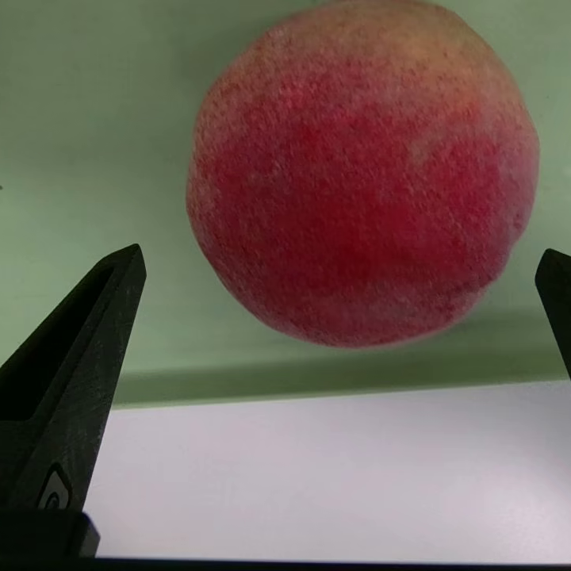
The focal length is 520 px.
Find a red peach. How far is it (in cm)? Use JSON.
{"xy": [361, 170], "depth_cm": 7.9}
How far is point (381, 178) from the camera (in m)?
0.079
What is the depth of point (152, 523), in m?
0.254
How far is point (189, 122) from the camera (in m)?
0.145
